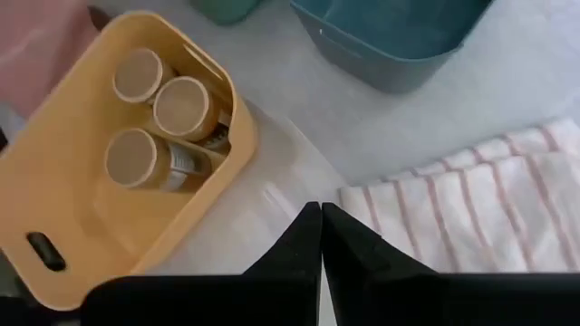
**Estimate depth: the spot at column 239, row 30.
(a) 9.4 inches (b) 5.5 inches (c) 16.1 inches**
c

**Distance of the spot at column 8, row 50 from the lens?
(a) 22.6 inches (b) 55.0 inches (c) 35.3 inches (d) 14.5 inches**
d

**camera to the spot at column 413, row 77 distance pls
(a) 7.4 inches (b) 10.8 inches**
b

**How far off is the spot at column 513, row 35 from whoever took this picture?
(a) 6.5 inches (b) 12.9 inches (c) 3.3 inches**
b

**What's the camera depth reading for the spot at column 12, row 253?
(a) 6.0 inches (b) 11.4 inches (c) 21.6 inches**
b

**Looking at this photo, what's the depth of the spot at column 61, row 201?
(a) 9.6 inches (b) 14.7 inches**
b

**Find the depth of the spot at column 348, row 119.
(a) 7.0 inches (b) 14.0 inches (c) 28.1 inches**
b

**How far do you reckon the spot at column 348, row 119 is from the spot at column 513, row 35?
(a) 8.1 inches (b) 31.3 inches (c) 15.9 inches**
a

